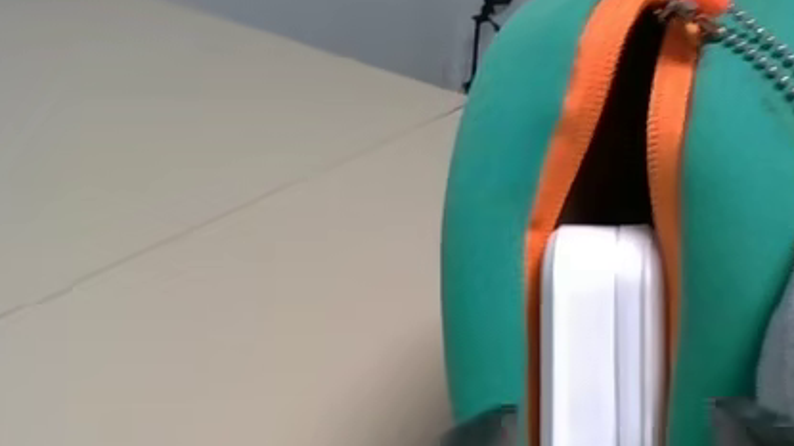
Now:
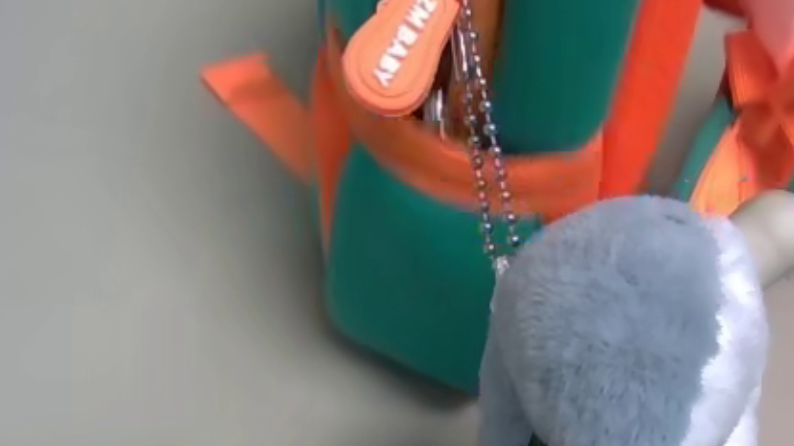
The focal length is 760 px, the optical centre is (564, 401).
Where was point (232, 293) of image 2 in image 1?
out of view
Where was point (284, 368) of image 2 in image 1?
out of view
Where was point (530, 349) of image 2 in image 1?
out of view
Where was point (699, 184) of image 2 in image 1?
out of view
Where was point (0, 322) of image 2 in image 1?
out of view
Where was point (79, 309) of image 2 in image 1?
out of view
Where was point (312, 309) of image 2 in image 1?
out of view
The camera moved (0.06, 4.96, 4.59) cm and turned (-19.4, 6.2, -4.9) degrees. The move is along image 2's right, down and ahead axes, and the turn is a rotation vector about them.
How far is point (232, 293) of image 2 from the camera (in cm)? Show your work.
In image 1: out of view, so can't triangulate
Depth by eye ~ 24.8 cm
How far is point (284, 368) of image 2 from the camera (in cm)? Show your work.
In image 1: out of view, so can't triangulate
Depth by eye ~ 23.8 cm
